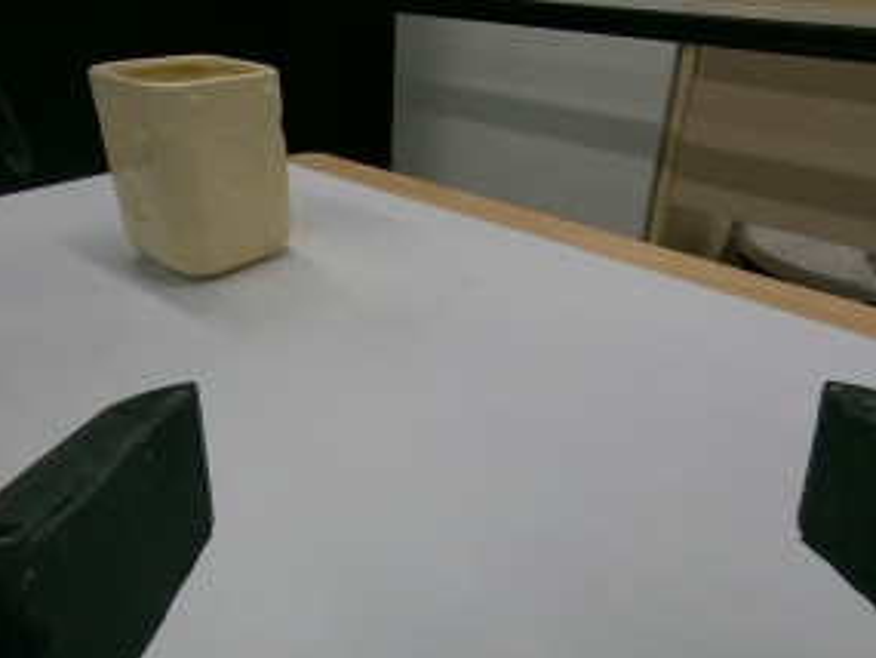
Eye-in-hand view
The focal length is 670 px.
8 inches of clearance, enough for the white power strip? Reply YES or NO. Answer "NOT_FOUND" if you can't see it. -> NOT_FOUND
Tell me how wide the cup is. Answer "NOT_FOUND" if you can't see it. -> Approximately 3.9 inches.
